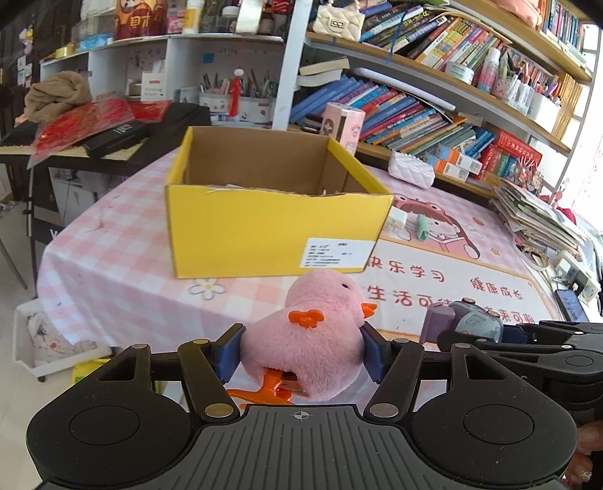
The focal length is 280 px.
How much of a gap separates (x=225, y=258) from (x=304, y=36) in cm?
63.1

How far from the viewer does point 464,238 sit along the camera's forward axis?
529 mm

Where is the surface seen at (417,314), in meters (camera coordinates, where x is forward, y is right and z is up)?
(0.331, 0.145, -0.068)

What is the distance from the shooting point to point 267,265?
0.318 m

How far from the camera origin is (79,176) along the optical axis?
0.914 metres

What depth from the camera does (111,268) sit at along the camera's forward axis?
0.285 m

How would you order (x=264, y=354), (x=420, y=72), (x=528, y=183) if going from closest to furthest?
(x=264, y=354)
(x=420, y=72)
(x=528, y=183)

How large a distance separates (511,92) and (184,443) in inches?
36.04

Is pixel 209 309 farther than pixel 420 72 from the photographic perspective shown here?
No

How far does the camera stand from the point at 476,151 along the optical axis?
2.385 ft

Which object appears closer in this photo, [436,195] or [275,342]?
[275,342]

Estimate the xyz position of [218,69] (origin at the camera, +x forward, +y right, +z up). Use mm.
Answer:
(849, -320, 721)

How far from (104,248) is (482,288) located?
0.580m

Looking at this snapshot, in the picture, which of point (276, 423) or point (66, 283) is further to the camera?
point (66, 283)

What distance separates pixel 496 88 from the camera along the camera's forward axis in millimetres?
559

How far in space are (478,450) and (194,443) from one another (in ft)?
0.199

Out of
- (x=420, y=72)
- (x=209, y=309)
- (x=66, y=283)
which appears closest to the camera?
(x=209, y=309)

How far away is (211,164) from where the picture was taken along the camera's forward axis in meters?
0.425

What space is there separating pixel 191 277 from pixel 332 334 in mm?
234

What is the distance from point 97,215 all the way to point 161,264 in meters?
0.175

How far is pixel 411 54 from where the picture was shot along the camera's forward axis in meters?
0.594

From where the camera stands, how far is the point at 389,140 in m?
0.771

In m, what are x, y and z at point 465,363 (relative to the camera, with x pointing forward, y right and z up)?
(0.077, 0.053, -0.034)
